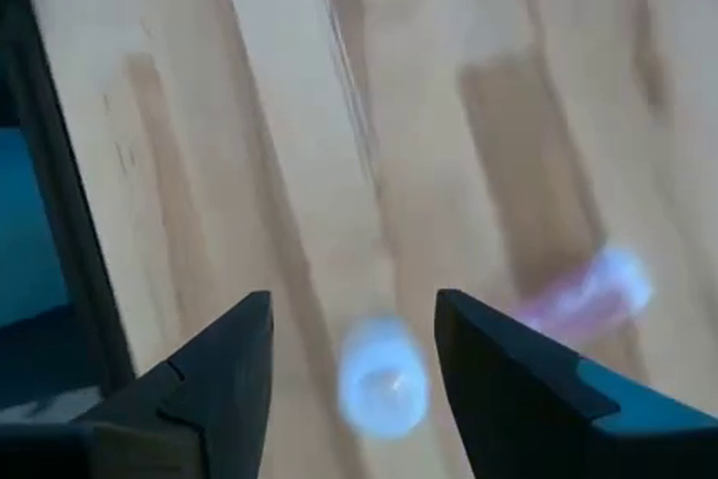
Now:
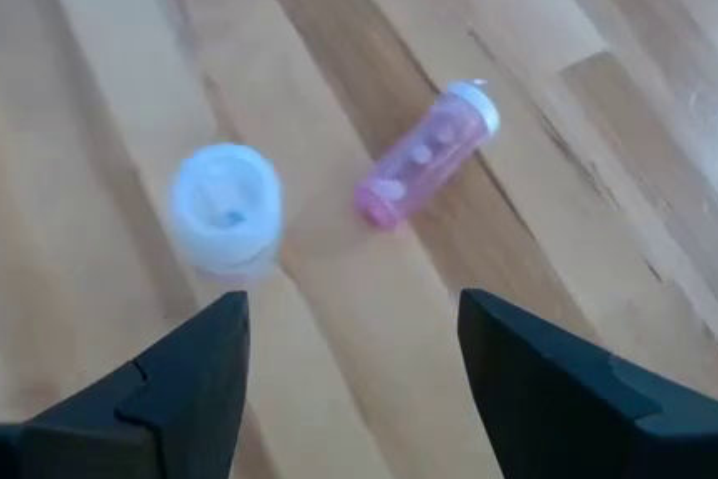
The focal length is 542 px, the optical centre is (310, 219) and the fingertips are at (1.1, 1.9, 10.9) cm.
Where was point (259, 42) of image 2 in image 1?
[432, 144]
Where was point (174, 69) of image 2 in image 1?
[350, 164]
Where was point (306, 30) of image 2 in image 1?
[482, 137]
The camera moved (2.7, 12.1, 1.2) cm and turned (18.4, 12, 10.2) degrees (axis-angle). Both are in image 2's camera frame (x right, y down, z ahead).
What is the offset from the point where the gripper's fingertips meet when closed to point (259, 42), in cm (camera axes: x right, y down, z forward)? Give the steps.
In image 1: (432, 144)
Lens distortion: small
Corrected for the turn = (432, 144) rotated by (-18.4, -12, -10.2) degrees = (317, 309)
Parallax in y = 309 - 42 = 267 px
Pixels from centre = 309 - 219 = 90 px
Depth = (focal length × move down - pixels from centre × move ahead) / parallax = (542 × 12.1 - 90 × 1.2) / 267 = (6558.2 - 108) / 267 = 6450.2 / 267 = 24.2 cm
Right of the camera = (x - centre x) × depth / focal length = (259 - 310) × 24.2 / 542 = -2.3 cm
Down from the camera = (y - centre y) × depth / focal length = (42 - 219) × 24.2 / 542 = -7.9 cm
From the fingertips = (right, down, depth) - fingertips = (-2.3, -7.9, 24.2) - (1.1, 1.9, 10.9) = (-3.4, -9.8, 13.3) cm
Would closing now pinch that exact spot? no
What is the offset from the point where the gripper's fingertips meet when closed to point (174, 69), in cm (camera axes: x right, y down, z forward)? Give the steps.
In image 1: (350, 164)
Lens distortion: small
Corrected for the turn = (350, 164) rotated by (-18.4, -12, -10.2) degrees = (241, 344)
Parallax in y = 344 - 69 = 275 px
Pixels from centre = 344 - 219 = 125 px
Depth = (focal length × move down - pixels from centre × move ahead) / parallax = (542 × 12.1 - 125 × 1.2) / 275 = (6558.2 - 150) / 275 = 6408.2 / 275 = 23.3 cm
Right of the camera = (x - centre x) × depth / focal length = (174 - 310) × 23.3 / 542 = -5.8 cm
Down from the camera = (y - centre y) × depth / focal length = (69 - 219) × 23.3 / 542 = -6.4 cm
From the fingertips = (right, down, depth) - fingertips = (-5.8, -6.4, 23.3) - (1.1, 1.9, 10.9) = (-6.9, -8.3, 12.4) cm
Would closing now pinch that exact spot? no
